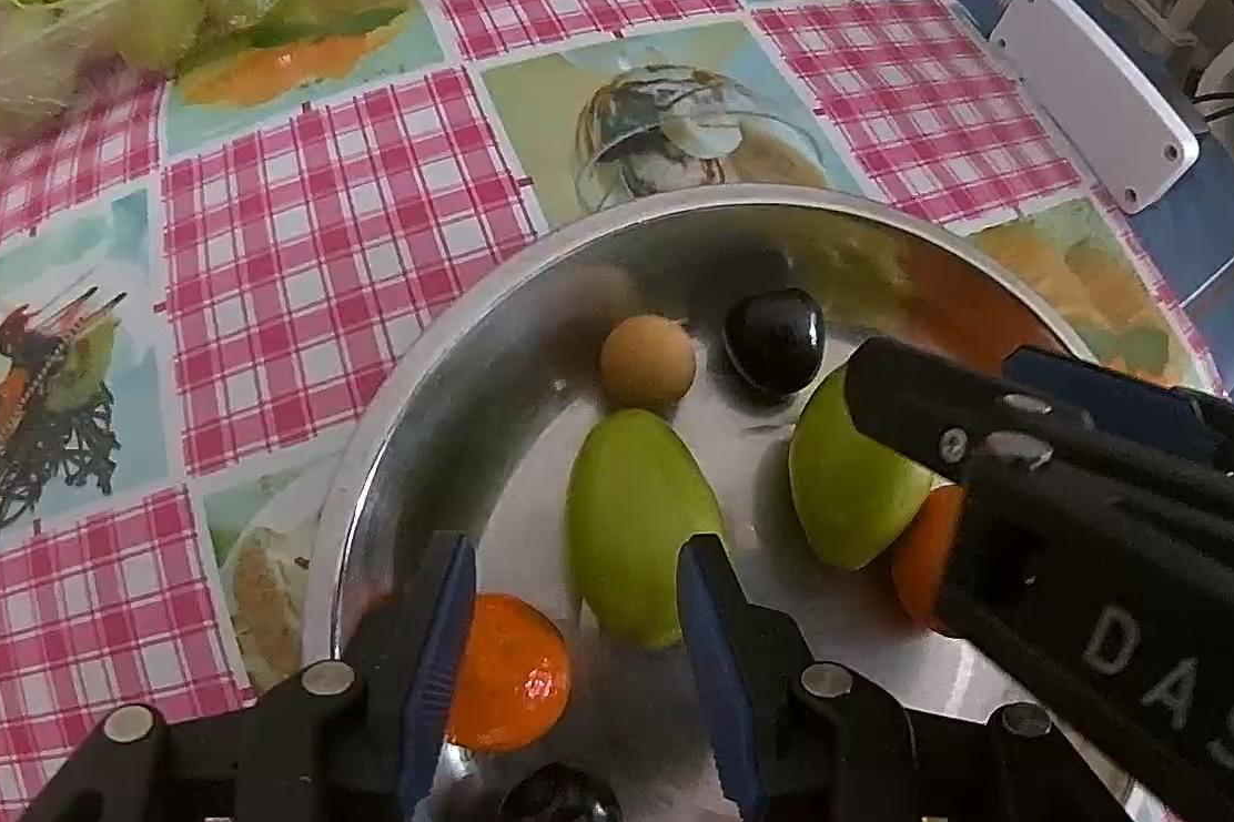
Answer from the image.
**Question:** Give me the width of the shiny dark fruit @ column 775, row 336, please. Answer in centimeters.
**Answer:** 3.0 centimeters

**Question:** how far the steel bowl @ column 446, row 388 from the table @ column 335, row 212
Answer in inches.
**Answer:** 3.6 inches

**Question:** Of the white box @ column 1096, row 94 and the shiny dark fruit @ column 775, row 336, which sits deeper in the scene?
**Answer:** the white box

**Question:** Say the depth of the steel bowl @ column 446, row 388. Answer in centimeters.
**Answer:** 16.0 centimeters

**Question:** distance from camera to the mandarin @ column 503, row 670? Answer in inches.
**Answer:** 5.2 inches

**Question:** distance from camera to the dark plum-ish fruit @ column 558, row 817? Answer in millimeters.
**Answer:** 127 millimeters

